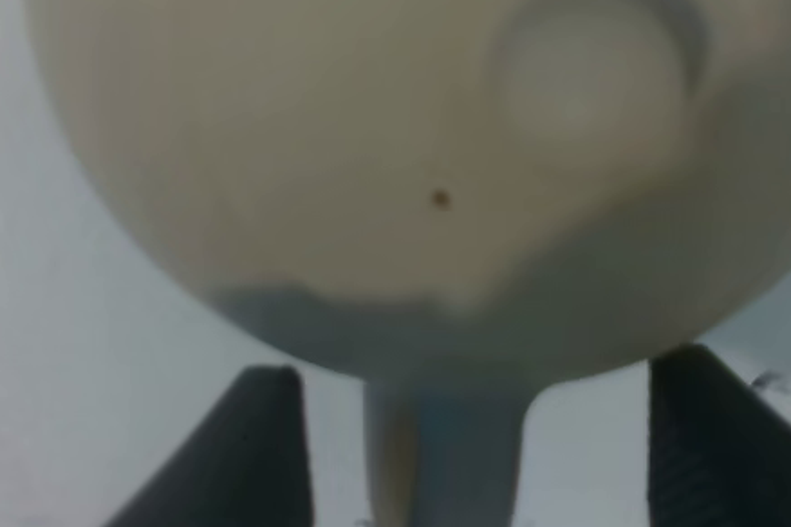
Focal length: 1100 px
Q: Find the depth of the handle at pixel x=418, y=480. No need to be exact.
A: 11 cm.
